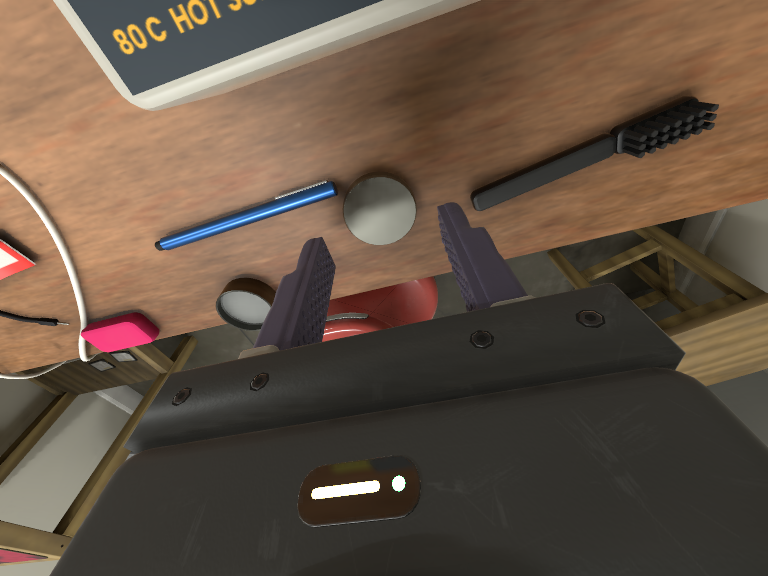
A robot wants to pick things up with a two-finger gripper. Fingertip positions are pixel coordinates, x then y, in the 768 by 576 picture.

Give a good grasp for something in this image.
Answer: [[613, 90], [633, 177]]

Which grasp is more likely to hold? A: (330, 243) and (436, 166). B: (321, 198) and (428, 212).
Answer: A

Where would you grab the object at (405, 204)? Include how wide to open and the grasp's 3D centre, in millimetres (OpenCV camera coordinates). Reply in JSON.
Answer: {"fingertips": [[375, 267], [385, 127]], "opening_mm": 85, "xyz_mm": [-3, -47, 172]}

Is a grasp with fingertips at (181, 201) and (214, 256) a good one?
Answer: Yes

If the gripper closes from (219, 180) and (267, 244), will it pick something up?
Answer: Yes

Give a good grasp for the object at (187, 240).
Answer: [[227, 191], [258, 237]]

